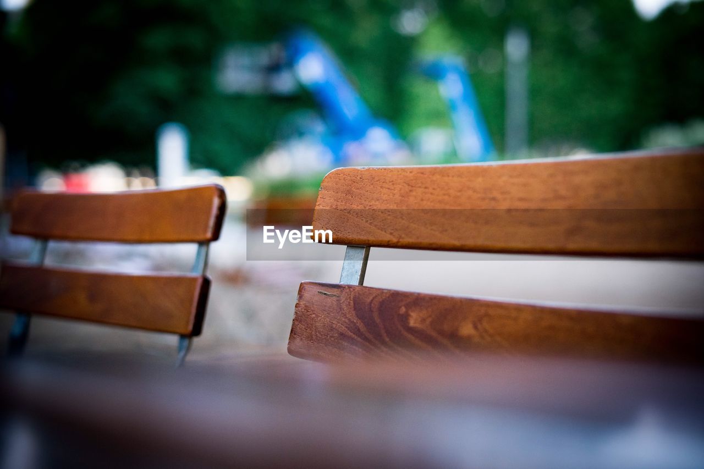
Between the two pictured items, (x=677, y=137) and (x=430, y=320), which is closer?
(x=430, y=320)

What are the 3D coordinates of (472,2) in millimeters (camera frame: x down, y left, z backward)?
(-8690, -4520, -22844)

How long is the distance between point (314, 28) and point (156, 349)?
17.7m

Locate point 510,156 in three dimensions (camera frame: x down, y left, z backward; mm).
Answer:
(-1446, -2958, -11375)

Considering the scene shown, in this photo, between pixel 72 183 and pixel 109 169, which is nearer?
pixel 72 183

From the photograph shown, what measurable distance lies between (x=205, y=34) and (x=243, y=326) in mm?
15617

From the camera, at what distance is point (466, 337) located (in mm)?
738

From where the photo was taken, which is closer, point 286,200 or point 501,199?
point 501,199

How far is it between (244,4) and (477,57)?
986 centimetres

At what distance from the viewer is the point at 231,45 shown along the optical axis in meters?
17.9

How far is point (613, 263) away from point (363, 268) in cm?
389

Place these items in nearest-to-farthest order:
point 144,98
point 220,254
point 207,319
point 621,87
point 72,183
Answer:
1. point 207,319
2. point 220,254
3. point 72,183
4. point 144,98
5. point 621,87

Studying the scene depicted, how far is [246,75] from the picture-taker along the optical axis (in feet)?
62.6

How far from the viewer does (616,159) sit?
25.5 inches

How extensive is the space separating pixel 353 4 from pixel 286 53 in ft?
21.1

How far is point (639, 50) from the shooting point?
21.9m

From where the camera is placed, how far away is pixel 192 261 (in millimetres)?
4809

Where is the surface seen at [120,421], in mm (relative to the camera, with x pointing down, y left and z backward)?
(230, 285, -750)

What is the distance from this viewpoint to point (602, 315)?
0.66 metres

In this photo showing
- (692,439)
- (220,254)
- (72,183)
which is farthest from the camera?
(72,183)

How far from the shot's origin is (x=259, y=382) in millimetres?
787

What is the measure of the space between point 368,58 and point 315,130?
13.0 feet

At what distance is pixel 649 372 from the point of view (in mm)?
617
